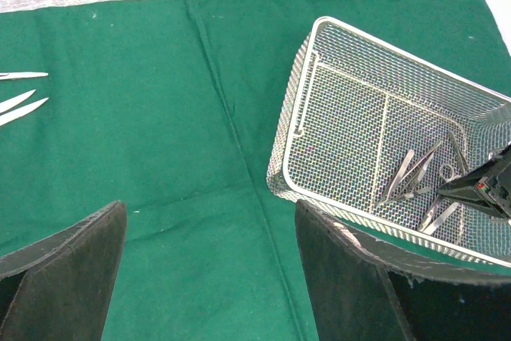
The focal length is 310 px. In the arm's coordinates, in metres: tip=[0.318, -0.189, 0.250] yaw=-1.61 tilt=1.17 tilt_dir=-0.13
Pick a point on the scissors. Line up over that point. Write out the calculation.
Scissors: at (26, 75)
Going straight down, the gripper lands at: (170, 237)
Offset right in the image ~ -0.182 m
Offset up in the image ~ 0.191 m
Image right, in the arm's axes = (cos(yaw), sin(yaw)) = (cos(-1.61), sin(-1.61)) = (-0.039, -0.999)
Image up, in the arm's axes = (-sin(yaw), cos(yaw)) = (0.999, -0.039)
Move = offset right * image right + offset up * image up = -0.182 * (-0.039, -0.999) + 0.191 * (0.999, -0.039) = (0.198, 0.174) m
Goal = tip + move = (0.318, -0.189) + (0.198, 0.174) = (0.516, -0.015) m
Length of the move = sqrt(0.198**2 + 0.174**2) = 0.264 m
Lined up to begin with (within 0.02 m)? 0.264 >= 0.02, so no
